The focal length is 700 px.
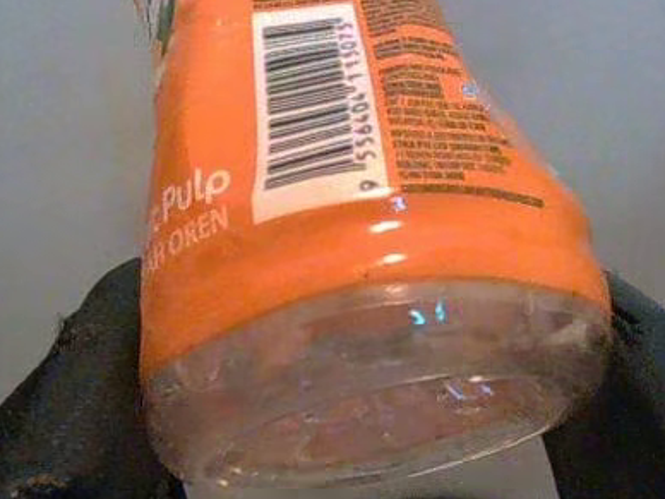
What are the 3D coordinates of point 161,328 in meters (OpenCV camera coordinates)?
(-0.017, 0.008, 0.068)

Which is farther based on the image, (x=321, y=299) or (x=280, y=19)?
(x=280, y=19)

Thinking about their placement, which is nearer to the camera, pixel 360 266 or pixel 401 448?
pixel 360 266

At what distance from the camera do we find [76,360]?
0.227 feet

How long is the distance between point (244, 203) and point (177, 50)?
0.099ft

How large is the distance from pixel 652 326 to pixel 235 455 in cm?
4.5

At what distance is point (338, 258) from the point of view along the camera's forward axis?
0.198 feet

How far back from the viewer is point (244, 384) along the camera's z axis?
6.5 centimetres

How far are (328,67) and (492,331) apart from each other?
0.105ft

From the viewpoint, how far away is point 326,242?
2.41 inches

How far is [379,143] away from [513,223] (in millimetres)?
14

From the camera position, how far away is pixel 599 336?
0.071 metres

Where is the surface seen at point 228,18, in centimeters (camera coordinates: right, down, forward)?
(-1.2, -2.7, 8.2)

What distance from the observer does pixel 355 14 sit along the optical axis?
80 millimetres

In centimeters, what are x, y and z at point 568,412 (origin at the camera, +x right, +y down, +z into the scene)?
(2.6, 1.8, 8.0)

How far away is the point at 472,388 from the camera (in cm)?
7.0

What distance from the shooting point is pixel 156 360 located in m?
0.067

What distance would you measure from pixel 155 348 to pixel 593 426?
48 millimetres

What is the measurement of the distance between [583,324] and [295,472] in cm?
3.8

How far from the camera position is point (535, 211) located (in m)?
0.068
